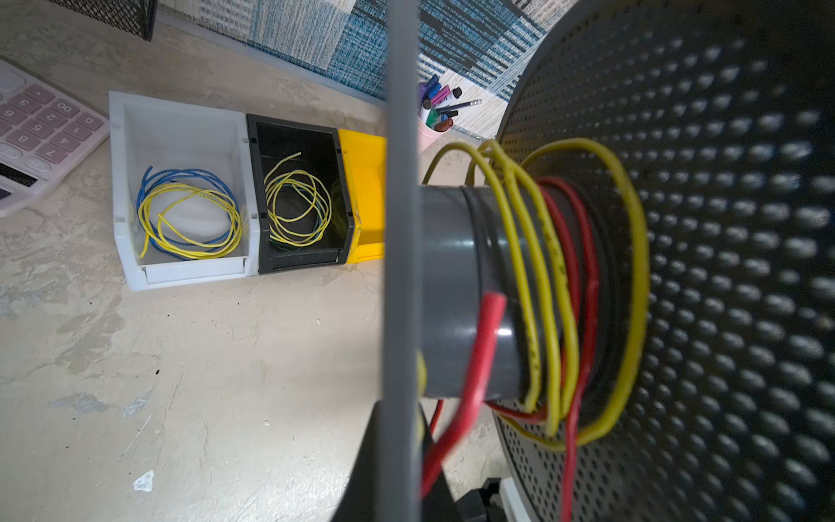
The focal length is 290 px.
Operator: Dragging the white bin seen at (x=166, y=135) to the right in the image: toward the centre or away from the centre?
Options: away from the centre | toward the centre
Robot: toward the centre
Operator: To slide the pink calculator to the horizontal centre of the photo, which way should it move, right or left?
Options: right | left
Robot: right
